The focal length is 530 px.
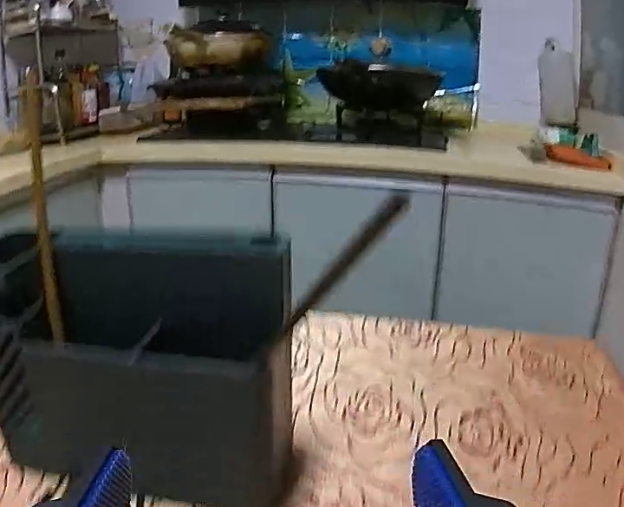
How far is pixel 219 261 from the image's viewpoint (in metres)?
0.293

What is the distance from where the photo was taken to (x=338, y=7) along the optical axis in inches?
58.83

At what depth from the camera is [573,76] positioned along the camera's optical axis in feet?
4.355

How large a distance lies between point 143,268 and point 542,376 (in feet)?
1.217

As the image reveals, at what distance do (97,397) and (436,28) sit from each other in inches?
58.08

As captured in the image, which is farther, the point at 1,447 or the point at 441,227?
the point at 441,227

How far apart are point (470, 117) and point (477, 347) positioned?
3.804 feet

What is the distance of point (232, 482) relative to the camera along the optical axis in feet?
0.964

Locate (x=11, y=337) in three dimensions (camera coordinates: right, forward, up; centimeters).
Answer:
(-18.1, 28.4, -4.7)

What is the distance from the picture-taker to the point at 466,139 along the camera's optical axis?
130.0cm

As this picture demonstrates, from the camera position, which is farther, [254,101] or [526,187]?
[254,101]

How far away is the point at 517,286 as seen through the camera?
108.4 cm

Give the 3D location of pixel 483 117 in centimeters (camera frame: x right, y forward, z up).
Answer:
(51.3, 151.3, 41.5)

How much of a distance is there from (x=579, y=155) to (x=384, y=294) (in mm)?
537

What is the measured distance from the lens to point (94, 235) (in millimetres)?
322

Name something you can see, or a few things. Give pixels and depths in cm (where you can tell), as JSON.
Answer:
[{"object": "table", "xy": [458, 440]}, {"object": "dark chopstick", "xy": [347, 255]}, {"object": "wooden chopstick", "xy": [42, 237], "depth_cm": 30.1}, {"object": "holder", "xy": [147, 393], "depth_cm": 27.9}]

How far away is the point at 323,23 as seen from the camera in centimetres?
152.1
